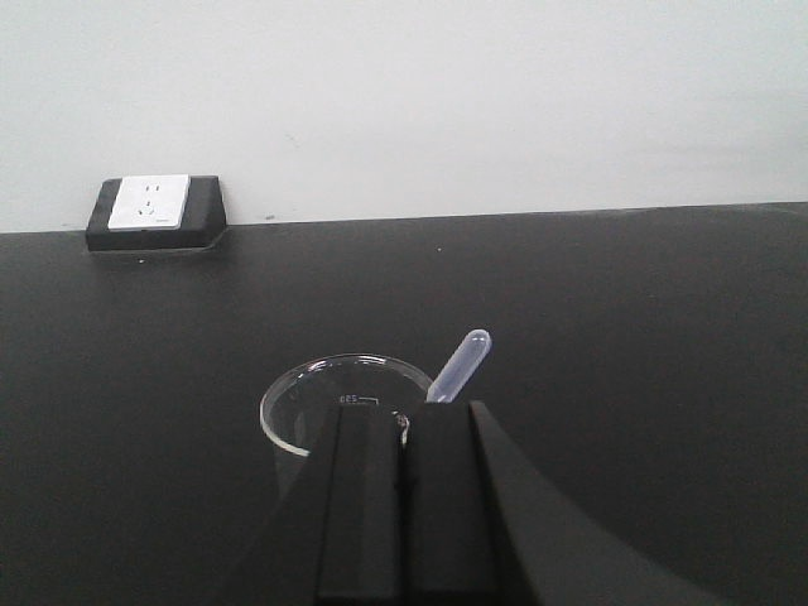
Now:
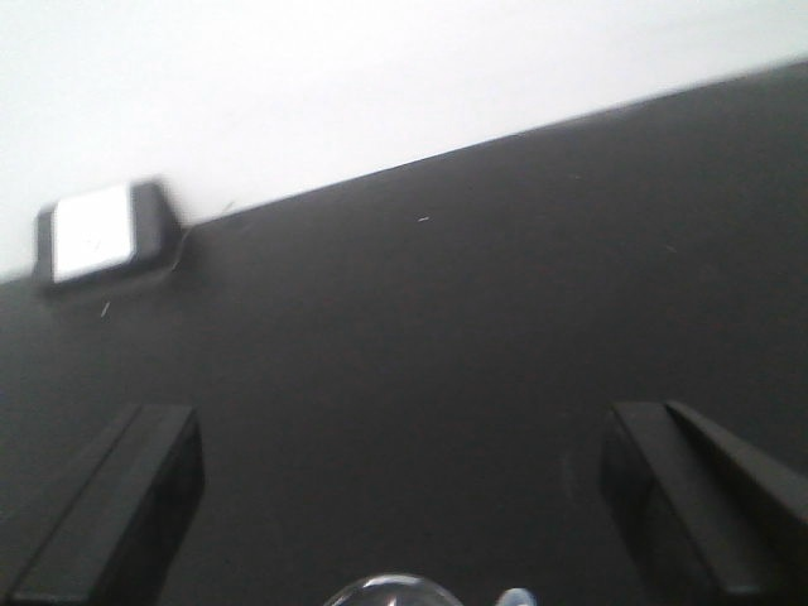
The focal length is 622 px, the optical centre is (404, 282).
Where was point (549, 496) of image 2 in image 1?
[506, 419]
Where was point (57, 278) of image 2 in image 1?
[109, 230]
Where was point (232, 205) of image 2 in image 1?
[273, 218]
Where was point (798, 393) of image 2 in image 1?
[735, 388]
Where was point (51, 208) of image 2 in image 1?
[116, 178]
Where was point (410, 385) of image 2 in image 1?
[401, 341]
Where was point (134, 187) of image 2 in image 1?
[195, 178]
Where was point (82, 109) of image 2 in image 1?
[176, 102]
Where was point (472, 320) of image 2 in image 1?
[465, 311]
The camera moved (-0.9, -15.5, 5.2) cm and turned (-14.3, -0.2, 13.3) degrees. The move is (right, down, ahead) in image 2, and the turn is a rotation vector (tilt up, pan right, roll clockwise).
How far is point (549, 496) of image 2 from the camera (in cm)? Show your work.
Match in image 1: (506, 419)
Lens distortion: small
Without the rotation = (506, 419) rotated by (14.3, 0.2, -13.3) degrees = (517, 236)
Disparity in y = 236 - 496 = -260 px
Pixels from centre = 236 - 282 = -46 px
Depth = (focal length * move down - pixels from centre * move ahead) / disparity = (622 * (-15.5) - (-46) * 5.2) / (-260) = (-9641 - (-239.2)) / (-260) = -9401.8 / (-260) = 36.2 cm
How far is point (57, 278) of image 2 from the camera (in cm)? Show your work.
Match in image 1: (109, 230)
Lens distortion: small
Without the rotation = (109, 230) rotated by (14.3, 0.2, -13.3) degrees = (78, 142)
Disparity in y = 142 - 278 = -136 px
Pixels from centre = 142 - 282 = -140 px
Depth = (focal length * move down - pixels from centre * move ahead) / disparity = (622 * (-15.5) - (-140) * 5.2) / (-136) = (-9641 - (-728)) / (-136) = -8913 / (-136) = 65.5 cm
